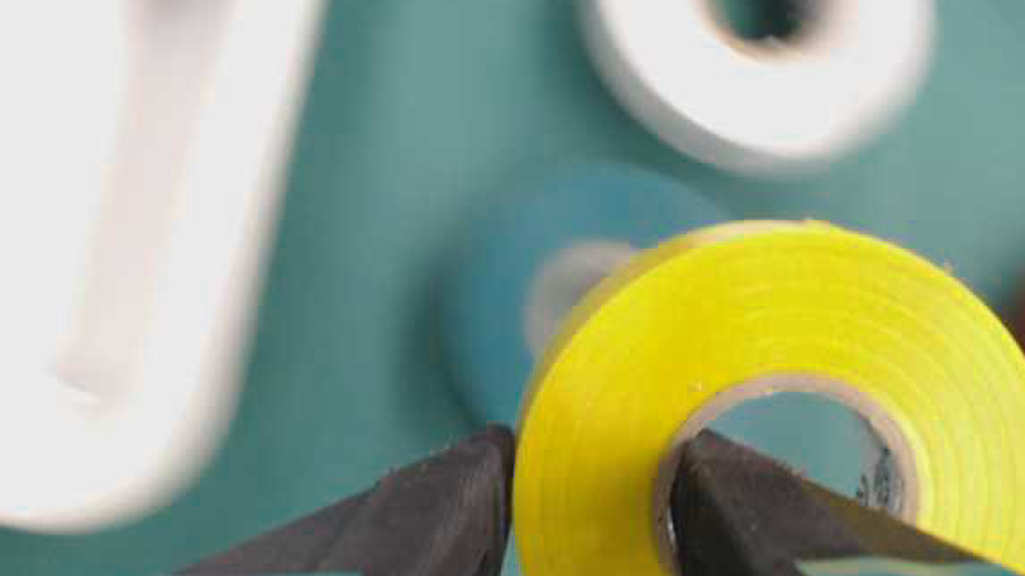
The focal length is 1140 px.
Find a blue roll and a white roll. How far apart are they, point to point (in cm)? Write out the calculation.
Blue roll: at (566, 228), depth ≈ 24.7 cm
White roll: at (745, 106), depth ≈ 25.6 cm
Offset across the image ≈ 5.0 cm
Depth offset = 25.6 − 24.7 = 0.9 cm
Distance = √(offset across the image² + depth offset²) = √(5.0² + 0.9²) = 5.1 cm
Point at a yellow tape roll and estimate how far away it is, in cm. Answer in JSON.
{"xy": [734, 312], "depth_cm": 12.0}
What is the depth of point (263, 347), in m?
0.248
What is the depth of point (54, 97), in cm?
24.4
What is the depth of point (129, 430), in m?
0.208
